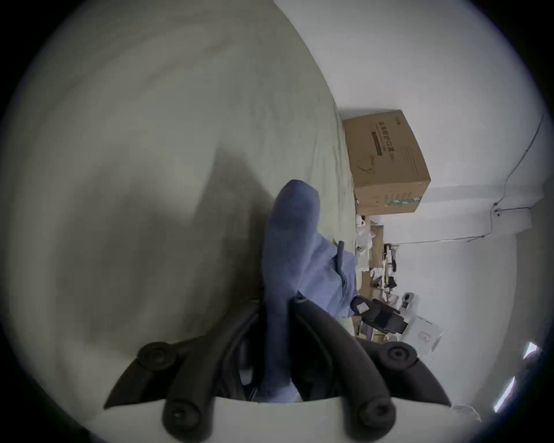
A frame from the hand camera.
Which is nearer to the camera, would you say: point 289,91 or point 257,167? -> Point 257,167, by the look of it.
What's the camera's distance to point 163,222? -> It's roughly 2.7 inches from the lens.
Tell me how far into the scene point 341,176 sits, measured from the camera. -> 19.2 inches, roughly.
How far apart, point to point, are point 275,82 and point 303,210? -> ~8.0 inches
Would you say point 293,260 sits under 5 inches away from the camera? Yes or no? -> yes
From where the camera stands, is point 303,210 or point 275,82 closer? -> Point 303,210 is the nearer one.
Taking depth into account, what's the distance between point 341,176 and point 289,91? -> Straight line: 13.4 inches.
